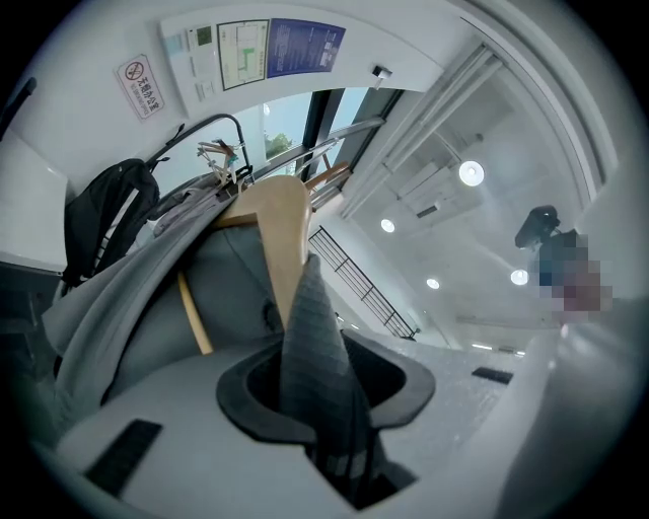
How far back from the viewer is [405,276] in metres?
6.410

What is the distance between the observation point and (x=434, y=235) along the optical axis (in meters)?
4.185

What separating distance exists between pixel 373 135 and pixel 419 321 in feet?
25.674

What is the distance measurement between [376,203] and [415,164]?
2.050 m

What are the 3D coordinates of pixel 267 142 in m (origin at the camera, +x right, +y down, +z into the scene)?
(-0.550, -1.125, 1.237)

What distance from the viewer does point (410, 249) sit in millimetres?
5374

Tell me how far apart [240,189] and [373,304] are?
604.9 cm

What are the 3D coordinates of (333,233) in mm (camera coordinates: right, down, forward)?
(380, -946, 6018)

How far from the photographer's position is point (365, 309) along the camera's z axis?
5.732m

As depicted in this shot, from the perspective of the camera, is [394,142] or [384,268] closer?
[394,142]

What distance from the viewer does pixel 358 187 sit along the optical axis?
4.405m

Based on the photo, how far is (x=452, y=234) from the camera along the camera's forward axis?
363.8cm

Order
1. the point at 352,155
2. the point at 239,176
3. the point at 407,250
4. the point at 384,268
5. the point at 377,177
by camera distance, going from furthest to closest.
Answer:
the point at 384,268, the point at 407,250, the point at 377,177, the point at 352,155, the point at 239,176

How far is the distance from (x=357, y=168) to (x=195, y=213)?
13.120 ft

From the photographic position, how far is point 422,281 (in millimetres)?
5766

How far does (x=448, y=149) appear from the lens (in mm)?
2161

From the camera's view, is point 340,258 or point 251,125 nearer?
point 251,125
